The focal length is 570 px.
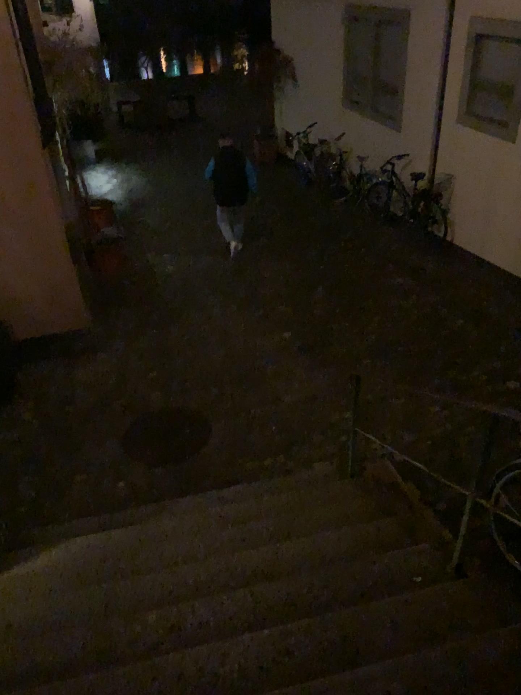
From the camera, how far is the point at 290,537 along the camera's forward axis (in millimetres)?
3020

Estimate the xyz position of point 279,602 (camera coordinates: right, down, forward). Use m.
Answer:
(0.08, 1.10, 2.41)

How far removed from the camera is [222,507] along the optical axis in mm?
3594

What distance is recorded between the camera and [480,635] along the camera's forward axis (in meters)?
2.00

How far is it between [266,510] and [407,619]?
4.59ft

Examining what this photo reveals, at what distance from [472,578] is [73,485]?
111 inches

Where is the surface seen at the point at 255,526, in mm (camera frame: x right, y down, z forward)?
(-24, 1047, 3225)

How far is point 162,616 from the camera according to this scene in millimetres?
2424

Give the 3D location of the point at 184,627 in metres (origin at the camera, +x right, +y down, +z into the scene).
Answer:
(-0.30, 1.16, 2.31)

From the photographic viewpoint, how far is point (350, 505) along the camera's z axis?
11.0 feet

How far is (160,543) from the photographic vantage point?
126 inches

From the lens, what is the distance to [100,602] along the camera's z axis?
8.64ft

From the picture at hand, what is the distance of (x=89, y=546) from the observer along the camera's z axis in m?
3.32

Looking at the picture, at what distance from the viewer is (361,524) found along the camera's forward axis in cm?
306

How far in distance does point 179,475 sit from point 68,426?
116cm
